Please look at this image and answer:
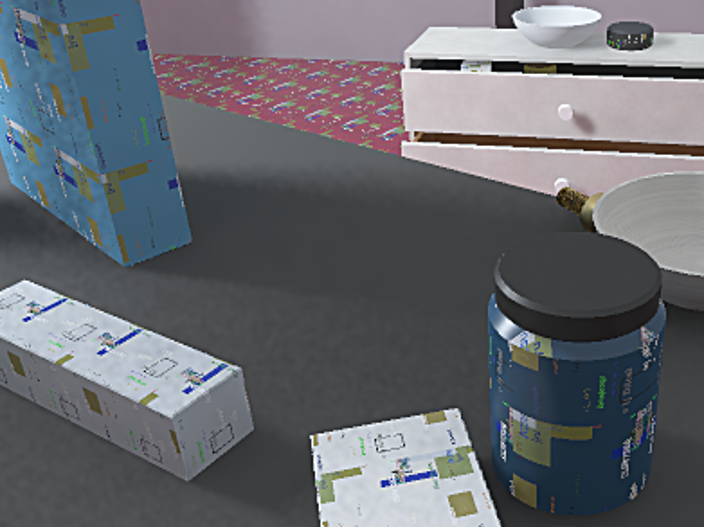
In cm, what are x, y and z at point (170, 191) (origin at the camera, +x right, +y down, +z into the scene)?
(-12.4, -5.1, 61.0)

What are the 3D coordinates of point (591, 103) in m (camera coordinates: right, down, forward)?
(0.408, -0.275, 1.369)

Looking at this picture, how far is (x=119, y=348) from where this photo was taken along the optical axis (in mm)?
448

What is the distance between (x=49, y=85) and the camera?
0.588 meters

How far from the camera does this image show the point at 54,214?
2.290 feet

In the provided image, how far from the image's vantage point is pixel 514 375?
33.4cm

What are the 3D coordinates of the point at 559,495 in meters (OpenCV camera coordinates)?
(0.089, 0.100, 0.348)

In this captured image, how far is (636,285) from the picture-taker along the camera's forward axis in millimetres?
317

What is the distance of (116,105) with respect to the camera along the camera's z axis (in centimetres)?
56.6

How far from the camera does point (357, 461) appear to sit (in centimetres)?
36.8

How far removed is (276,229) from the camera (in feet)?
2.106

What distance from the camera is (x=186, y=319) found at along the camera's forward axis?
542mm
